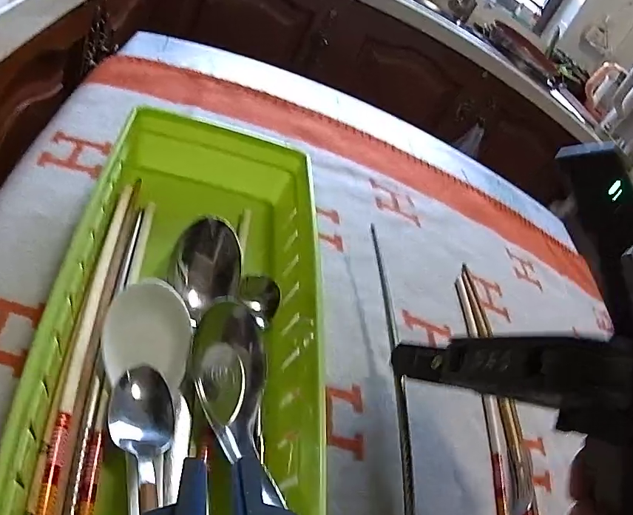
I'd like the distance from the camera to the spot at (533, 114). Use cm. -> 100.7 centimeters
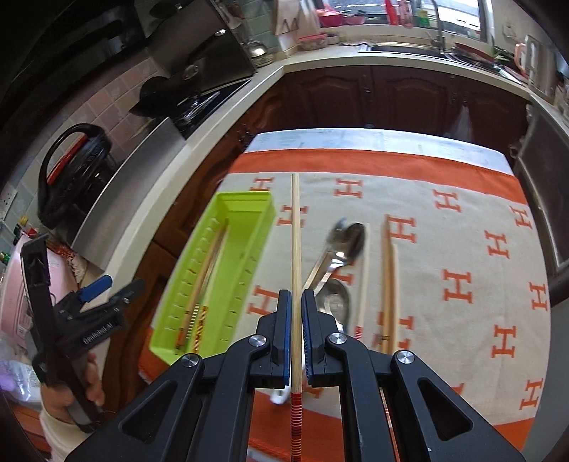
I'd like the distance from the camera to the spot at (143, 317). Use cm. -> 36.4 centimeters
